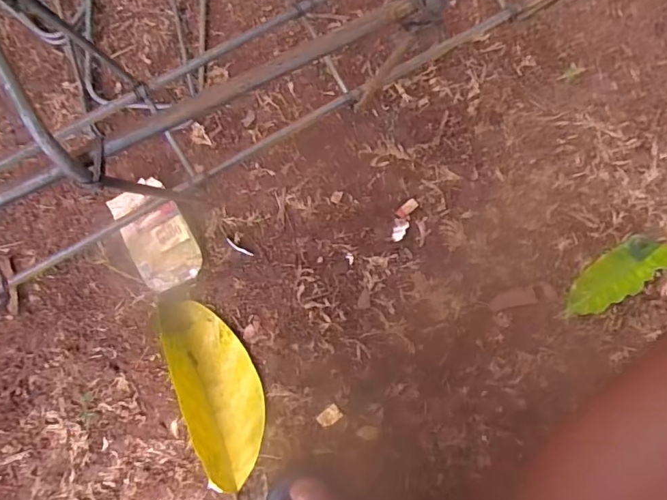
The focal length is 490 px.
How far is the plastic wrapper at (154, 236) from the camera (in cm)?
48.7
